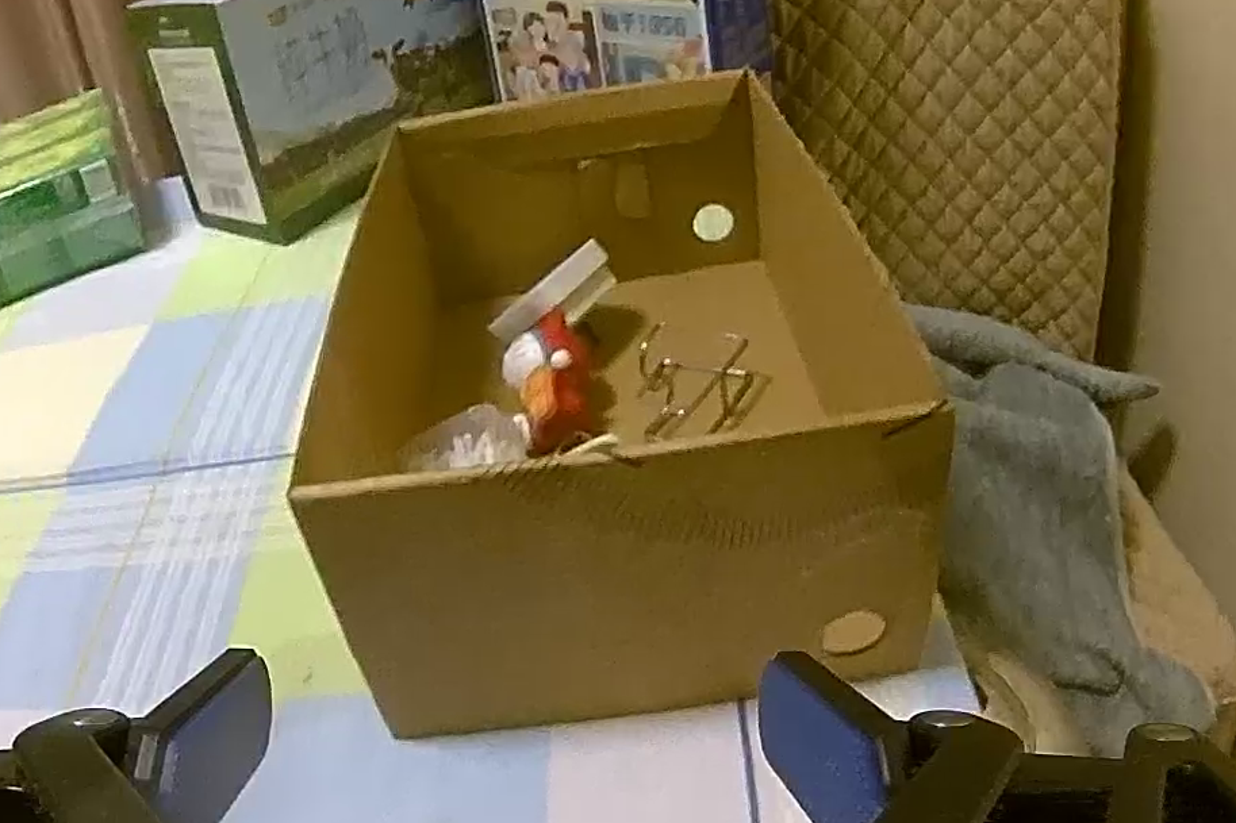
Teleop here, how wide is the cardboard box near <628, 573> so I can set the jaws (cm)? Maybe 22.1 cm.
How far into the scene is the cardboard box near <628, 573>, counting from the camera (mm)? Close to 332 mm.
